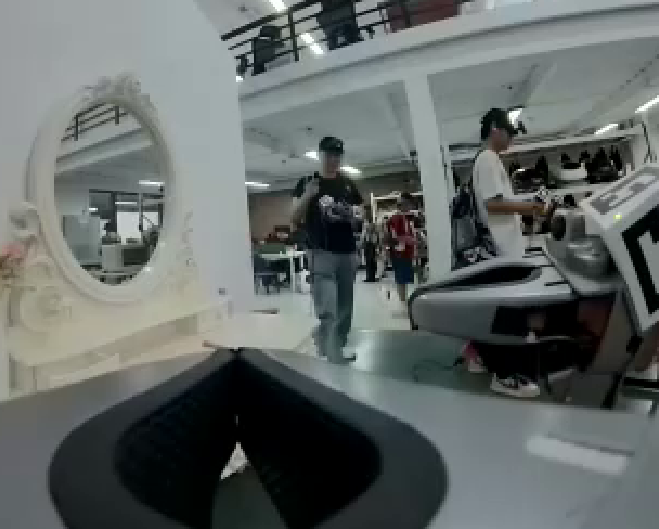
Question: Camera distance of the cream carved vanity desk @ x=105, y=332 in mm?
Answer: about 690 mm

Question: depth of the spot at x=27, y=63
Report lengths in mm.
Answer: about 483 mm

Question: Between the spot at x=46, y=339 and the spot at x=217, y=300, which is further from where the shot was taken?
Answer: the spot at x=217, y=300

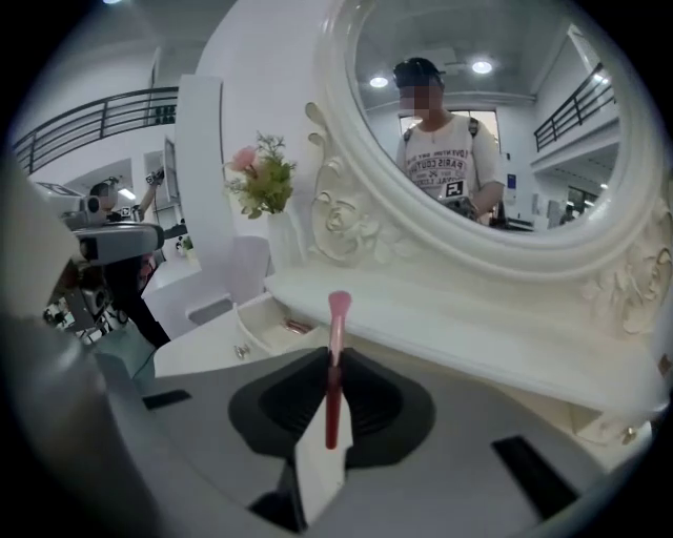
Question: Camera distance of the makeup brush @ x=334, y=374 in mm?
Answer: about 99 mm

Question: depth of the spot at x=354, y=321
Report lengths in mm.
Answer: about 176 mm

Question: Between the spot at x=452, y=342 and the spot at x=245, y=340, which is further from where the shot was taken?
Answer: the spot at x=245, y=340

